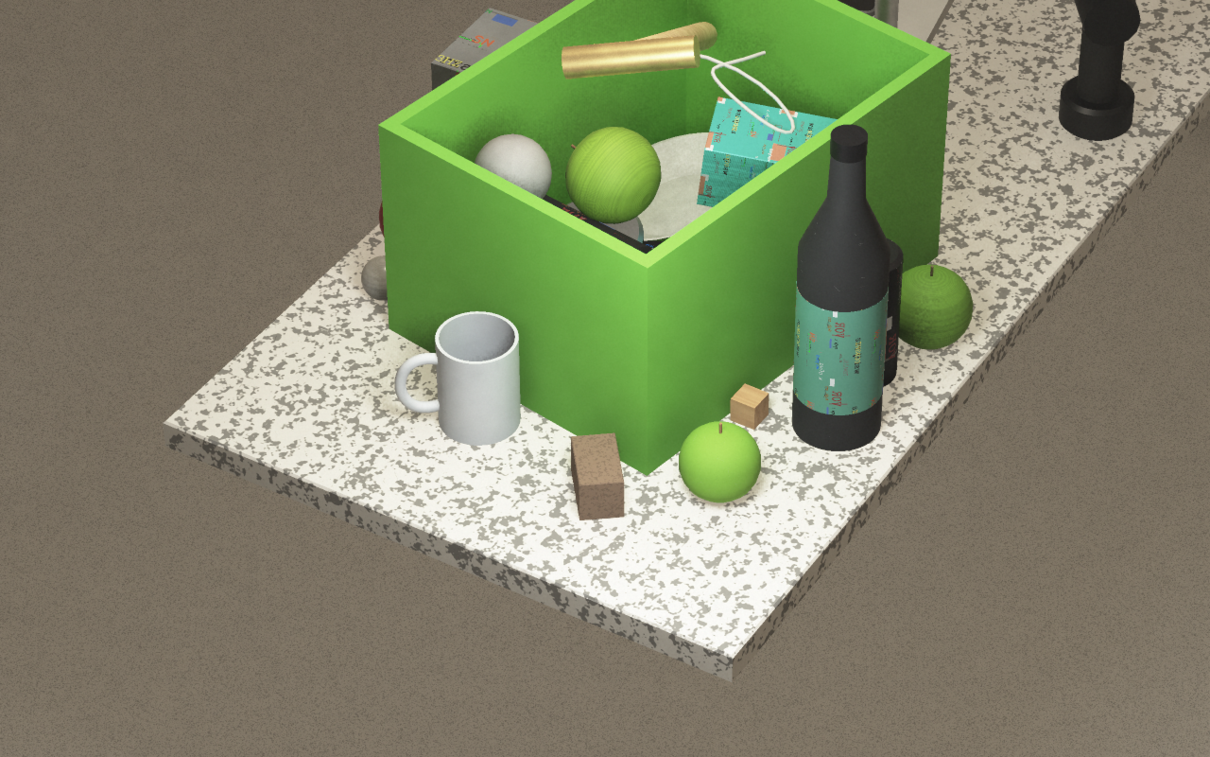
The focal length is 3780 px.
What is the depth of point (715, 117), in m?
3.29
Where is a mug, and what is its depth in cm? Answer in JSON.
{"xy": [471, 378], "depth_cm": 315.1}
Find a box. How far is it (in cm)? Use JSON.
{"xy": [597, 476], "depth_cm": 310.5}
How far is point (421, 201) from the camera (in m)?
3.19
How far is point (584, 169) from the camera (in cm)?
316.3
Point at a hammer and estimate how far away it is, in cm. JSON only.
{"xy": [640, 53], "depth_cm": 306.6}
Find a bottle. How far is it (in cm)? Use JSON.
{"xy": [841, 308], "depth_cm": 309.1}
